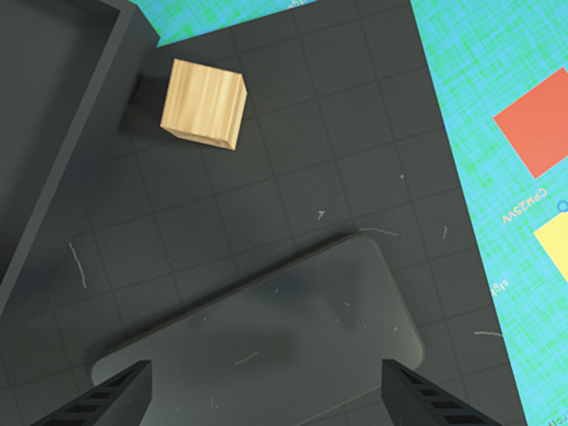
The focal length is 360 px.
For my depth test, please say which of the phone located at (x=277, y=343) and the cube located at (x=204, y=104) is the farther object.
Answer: the phone
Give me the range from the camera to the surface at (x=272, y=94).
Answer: 17.8cm
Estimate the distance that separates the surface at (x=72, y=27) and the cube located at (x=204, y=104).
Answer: 8.4cm
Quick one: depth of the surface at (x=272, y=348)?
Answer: 17.4cm
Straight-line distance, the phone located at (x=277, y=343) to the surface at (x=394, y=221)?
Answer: 8.4cm
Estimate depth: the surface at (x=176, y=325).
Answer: 17.3cm
